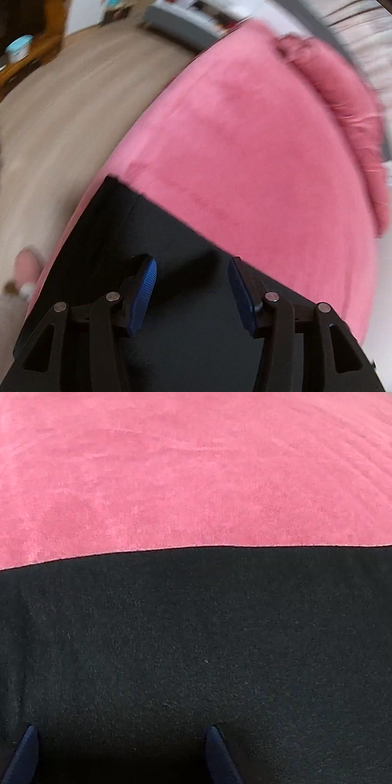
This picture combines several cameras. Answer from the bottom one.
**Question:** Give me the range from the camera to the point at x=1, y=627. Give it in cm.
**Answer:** 12.3 cm.

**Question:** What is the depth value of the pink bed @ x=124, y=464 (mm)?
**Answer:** Depth: 245 mm.

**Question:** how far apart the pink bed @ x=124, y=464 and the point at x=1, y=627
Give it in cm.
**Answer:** Roughly 16.7 cm in a straight line.

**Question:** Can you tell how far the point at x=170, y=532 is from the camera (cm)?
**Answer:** Close to 19.7 cm.

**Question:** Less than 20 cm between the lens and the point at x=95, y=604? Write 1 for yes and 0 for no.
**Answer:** 1

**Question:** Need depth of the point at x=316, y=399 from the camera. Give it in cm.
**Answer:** The point at x=316, y=399 sits about 48.9 cm away.

